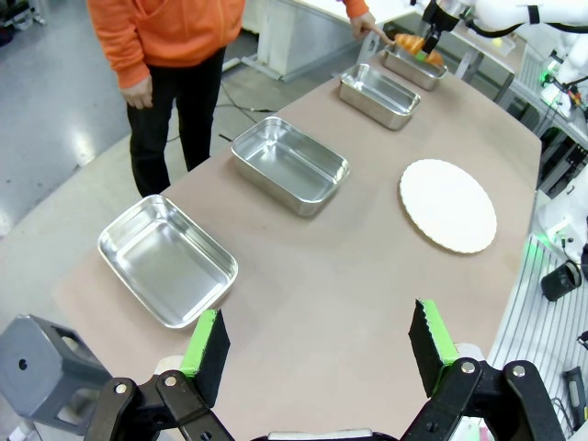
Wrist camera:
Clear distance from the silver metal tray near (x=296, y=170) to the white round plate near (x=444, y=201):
11.2 centimetres
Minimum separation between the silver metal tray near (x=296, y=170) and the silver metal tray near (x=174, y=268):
12.5 centimetres
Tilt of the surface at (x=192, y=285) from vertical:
89°
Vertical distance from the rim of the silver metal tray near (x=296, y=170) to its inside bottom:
4.9 centimetres
